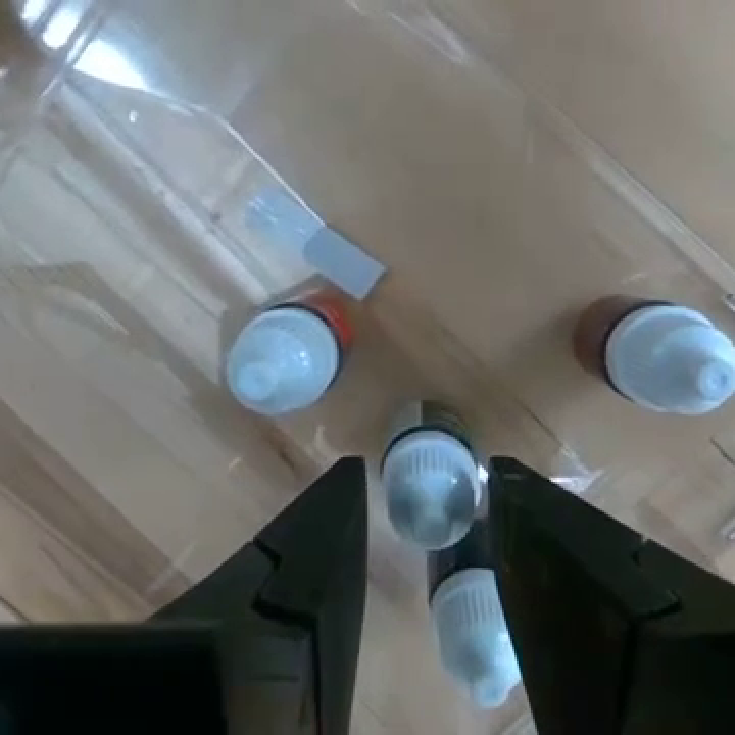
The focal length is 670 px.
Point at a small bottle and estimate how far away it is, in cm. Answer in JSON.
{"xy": [292, 344], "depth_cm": 10.7}
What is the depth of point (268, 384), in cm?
10.6
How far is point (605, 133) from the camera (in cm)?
13.7
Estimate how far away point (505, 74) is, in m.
0.137
